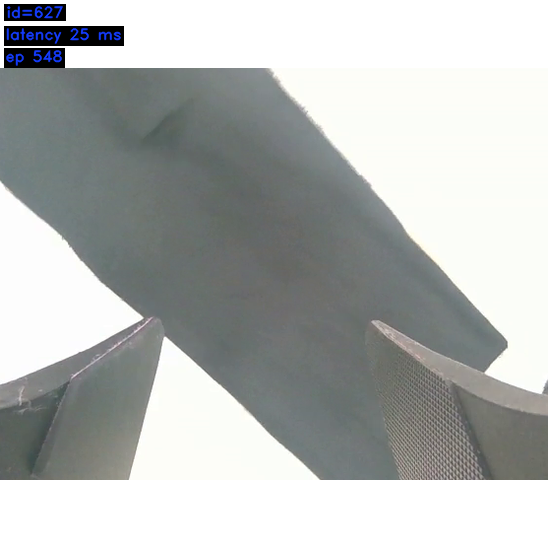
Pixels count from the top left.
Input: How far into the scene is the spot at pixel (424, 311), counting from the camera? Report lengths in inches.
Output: Looks like 15.3 inches.
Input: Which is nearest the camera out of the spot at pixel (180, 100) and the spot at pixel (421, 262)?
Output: The spot at pixel (180, 100) is the nearer one.
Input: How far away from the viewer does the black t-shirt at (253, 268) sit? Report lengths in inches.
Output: Estimated at 12.3 inches.
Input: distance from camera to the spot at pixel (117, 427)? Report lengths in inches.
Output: Roughly 4.2 inches.
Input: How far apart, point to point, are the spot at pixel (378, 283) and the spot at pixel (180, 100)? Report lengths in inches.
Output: ~9.2 inches
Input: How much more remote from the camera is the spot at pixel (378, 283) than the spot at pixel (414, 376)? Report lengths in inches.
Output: Approximately 10.4 inches.
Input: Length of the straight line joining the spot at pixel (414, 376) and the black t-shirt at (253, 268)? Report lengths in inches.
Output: Just about 8.6 inches.
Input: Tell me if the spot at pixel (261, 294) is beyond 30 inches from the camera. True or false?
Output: false
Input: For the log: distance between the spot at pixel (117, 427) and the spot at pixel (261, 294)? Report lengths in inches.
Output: 8.3 inches
